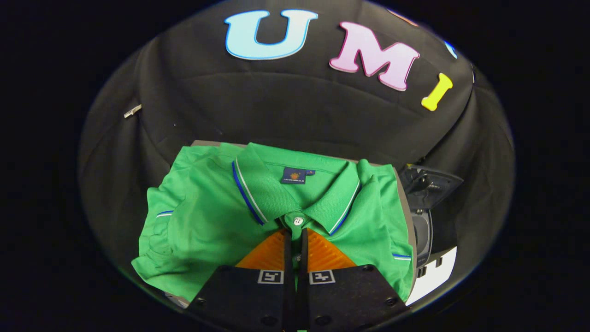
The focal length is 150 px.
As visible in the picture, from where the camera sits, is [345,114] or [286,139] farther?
[286,139]

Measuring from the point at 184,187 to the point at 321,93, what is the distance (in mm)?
557

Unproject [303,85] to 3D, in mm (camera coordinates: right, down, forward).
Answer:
(20, -369, 471)

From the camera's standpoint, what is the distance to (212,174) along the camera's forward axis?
7.42 inches

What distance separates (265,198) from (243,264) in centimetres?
9.2

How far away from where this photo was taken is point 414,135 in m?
0.636

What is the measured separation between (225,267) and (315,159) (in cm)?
19.6

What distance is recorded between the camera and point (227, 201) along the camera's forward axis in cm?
16.6

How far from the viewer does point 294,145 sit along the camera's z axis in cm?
73.1

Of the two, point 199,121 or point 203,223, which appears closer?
point 203,223

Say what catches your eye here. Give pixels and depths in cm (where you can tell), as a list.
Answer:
- collar button [298, 221]
- white panel [435, 276]
- folded green polo shirt [207, 216]: 15.0 cm
- small dark washing machine [421, 234]

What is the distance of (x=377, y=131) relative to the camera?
0.640 metres

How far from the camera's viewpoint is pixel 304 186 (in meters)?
0.195

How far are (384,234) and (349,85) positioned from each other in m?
0.568

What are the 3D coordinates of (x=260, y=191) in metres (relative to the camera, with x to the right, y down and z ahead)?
(-0.043, 0.024, 0.167)

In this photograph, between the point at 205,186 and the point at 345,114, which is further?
the point at 345,114

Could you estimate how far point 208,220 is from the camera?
14.7cm

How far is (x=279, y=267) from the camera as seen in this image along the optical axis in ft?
0.251
